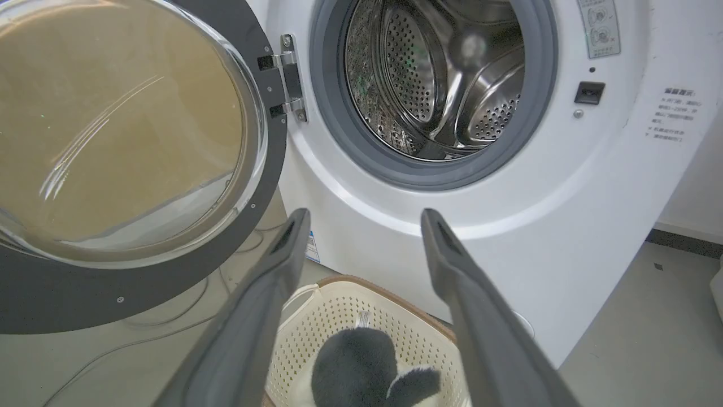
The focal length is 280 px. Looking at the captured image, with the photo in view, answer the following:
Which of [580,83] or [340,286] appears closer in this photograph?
[580,83]

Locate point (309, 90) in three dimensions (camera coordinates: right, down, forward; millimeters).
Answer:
(-87, -189, 476)

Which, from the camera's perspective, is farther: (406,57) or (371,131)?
(406,57)

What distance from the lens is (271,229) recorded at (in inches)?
36.39

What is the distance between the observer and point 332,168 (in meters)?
0.54

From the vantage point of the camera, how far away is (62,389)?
0.52m

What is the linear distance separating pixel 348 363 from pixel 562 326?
1.095 feet

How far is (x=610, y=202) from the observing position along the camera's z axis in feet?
0.98

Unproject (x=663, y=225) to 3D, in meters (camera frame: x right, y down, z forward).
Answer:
(0.789, 0.065, 0.685)

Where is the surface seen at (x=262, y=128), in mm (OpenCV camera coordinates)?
(-160, -118, 452)

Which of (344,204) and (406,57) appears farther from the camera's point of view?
(406,57)

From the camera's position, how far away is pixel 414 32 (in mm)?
680

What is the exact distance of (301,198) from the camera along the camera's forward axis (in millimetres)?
617

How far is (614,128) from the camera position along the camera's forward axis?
271 mm

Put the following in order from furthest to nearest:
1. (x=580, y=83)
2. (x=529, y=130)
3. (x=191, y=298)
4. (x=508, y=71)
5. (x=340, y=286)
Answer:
(x=191, y=298), (x=508, y=71), (x=340, y=286), (x=529, y=130), (x=580, y=83)

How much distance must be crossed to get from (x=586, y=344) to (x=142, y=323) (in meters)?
0.99

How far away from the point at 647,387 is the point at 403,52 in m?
0.86

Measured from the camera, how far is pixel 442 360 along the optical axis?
1.399ft

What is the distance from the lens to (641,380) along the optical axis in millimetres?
466

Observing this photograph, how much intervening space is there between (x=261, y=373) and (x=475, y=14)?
2.417 feet

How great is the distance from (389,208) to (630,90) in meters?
0.35

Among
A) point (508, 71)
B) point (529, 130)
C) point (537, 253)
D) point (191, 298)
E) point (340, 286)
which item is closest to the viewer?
point (529, 130)

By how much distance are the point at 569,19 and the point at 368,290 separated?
463mm
